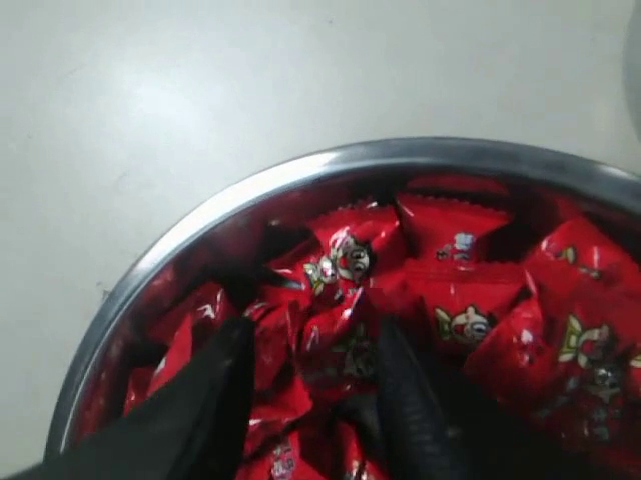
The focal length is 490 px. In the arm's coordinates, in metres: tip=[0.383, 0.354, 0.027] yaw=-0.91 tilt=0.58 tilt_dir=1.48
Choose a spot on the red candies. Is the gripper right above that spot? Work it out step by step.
Red candies: at (440, 300)
Where the gripper would land: (347, 334)
Error right in the image ≈ 0.026 m
Error up in the image ≈ 0.012 m
Image right, in the arm's axes = (cos(yaw), sin(yaw)) = (cos(-0.91), sin(-0.91)) = (0.614, -0.790)
Image up, in the arm's axes = (-sin(yaw), cos(yaw)) = (0.790, 0.614)
Move = error right × image right + error up × image up = 0.026 × (0.614, -0.790) + 0.012 × (0.790, 0.614) = (0.025, -0.013) m
Goal = tip + move = (0.383, 0.354) + (0.025, -0.013) = (0.408, 0.341) m
Length of the move = √(0.025² + (-0.013)²) = 0.028 m
Lined up (within 0.02 m)? 0.028 ≥ 0.02, so no
